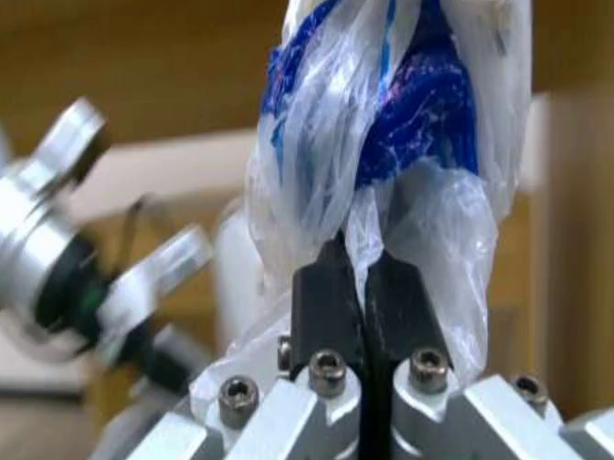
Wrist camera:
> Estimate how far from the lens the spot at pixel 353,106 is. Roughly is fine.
13 cm from the camera.
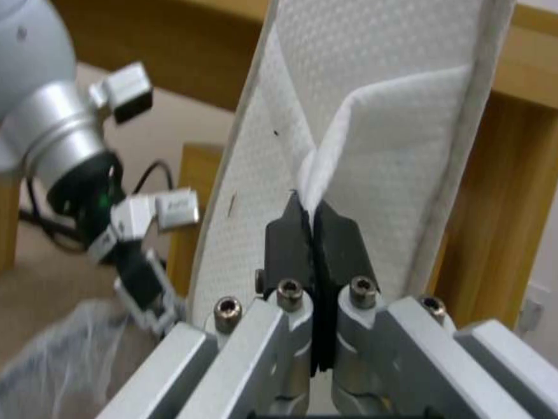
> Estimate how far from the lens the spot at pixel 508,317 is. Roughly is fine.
51 cm from the camera.
